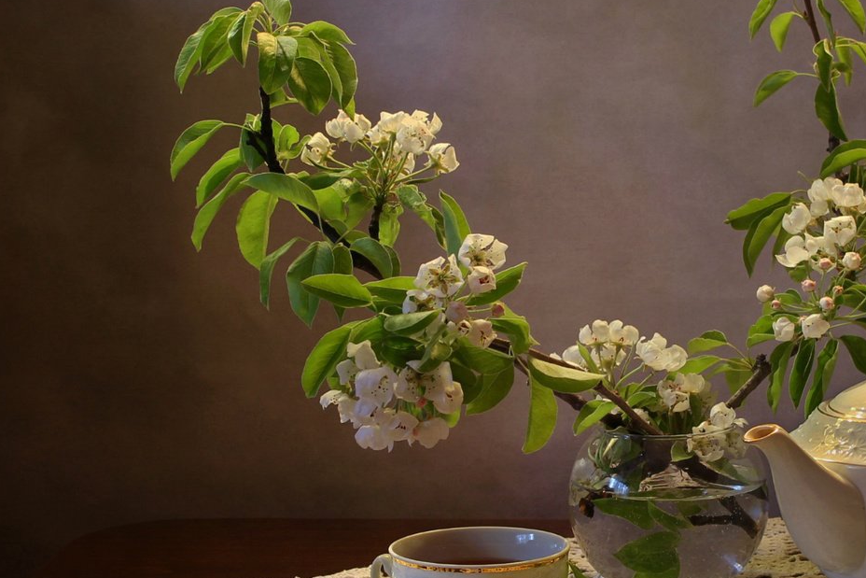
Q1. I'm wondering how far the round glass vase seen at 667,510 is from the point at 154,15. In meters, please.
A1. 0.80

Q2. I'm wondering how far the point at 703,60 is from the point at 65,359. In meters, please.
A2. 0.71

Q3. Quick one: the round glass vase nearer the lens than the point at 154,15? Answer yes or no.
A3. yes

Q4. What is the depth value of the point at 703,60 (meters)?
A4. 1.82

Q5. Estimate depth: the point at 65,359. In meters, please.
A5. 1.86

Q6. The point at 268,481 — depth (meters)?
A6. 1.87

